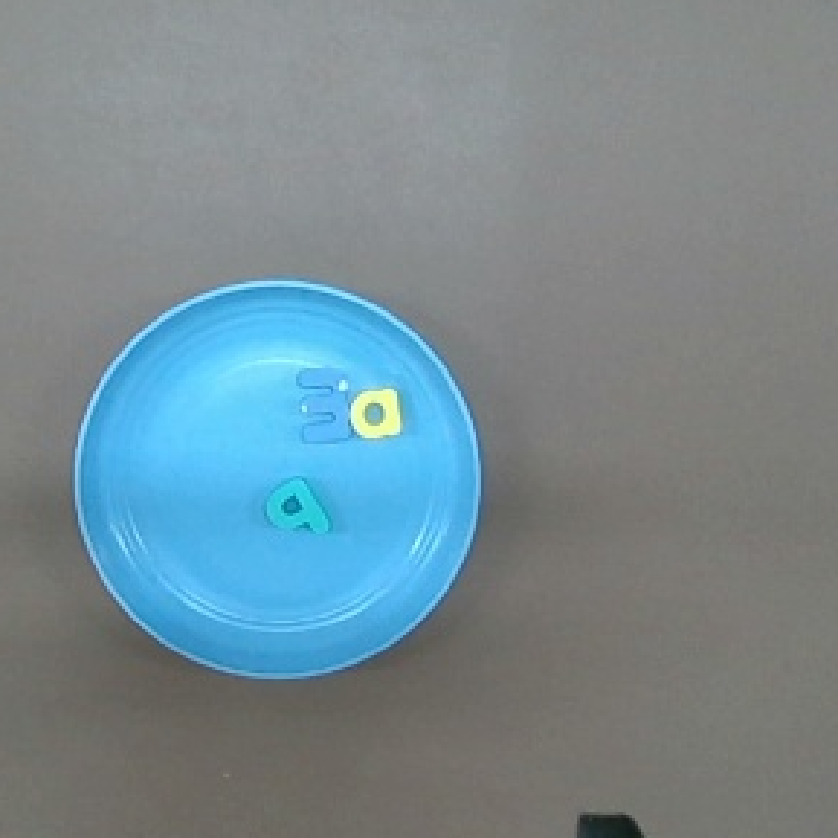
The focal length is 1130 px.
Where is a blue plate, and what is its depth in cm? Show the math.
Pixel: (274, 476)
Edges: (76, 479), (479, 479)
Size in the image = 479 - 76 = 403 px
Real size ≈ 19.7 cm
Depth = focal length · real size / size in the image = 1130 · 19.7 / 403 = 55.2 cm
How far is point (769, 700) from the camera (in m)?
0.597
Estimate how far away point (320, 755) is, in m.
0.594
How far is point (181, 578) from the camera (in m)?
0.567
